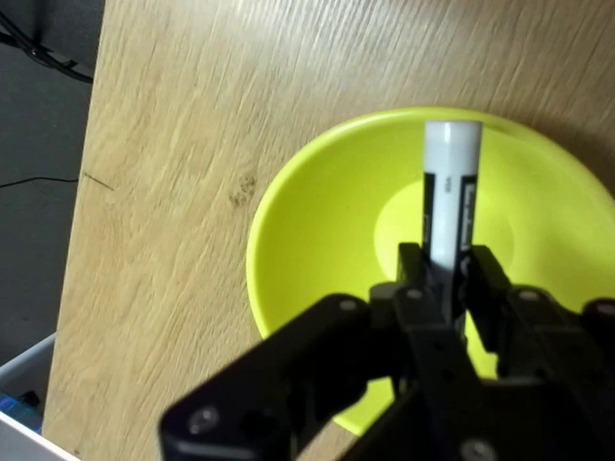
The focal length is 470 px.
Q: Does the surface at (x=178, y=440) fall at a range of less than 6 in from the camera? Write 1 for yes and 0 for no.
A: 1
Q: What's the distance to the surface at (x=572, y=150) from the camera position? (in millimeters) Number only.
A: 229
